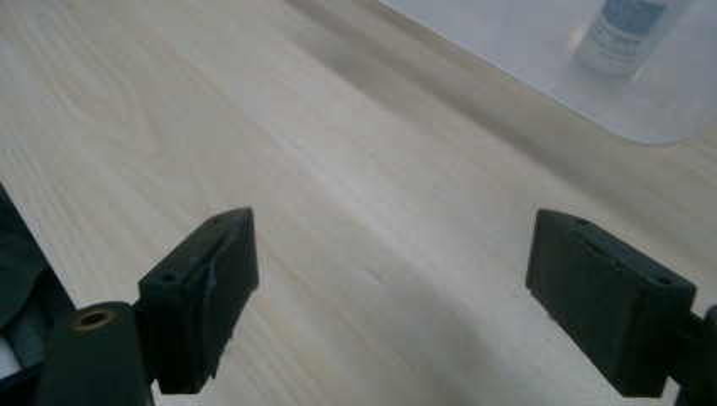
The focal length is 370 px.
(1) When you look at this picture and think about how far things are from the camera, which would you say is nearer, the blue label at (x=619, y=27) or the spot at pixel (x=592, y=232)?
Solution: The spot at pixel (x=592, y=232).
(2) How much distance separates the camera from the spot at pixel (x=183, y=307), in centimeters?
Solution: 6.3 centimeters.
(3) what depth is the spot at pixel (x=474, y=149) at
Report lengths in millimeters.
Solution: 168 millimeters.
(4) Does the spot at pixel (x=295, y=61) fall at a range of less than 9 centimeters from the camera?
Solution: No.
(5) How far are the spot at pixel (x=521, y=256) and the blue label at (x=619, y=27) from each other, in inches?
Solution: 4.3 inches.
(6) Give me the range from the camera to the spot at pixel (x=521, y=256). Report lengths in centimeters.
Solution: 14.5 centimeters.
